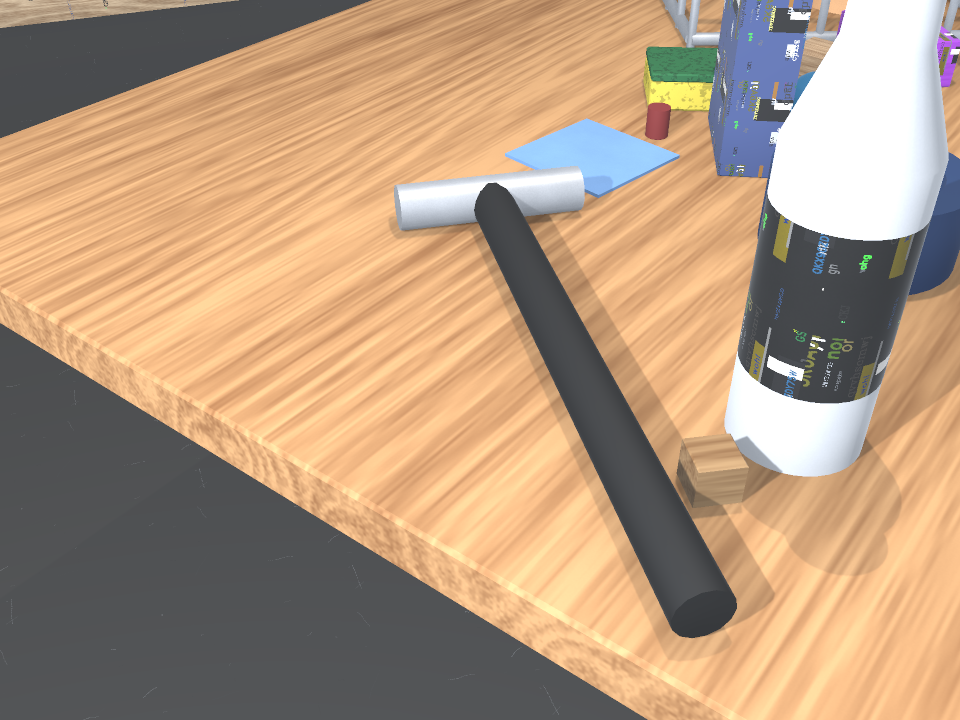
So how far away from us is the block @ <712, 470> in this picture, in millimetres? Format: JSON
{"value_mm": 405}
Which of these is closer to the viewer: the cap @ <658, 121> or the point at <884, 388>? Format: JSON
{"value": "point at <884, 388>"}
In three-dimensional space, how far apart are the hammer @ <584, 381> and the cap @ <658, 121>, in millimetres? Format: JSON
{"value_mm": 310}
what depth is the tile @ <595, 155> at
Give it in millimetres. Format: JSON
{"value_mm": 676}
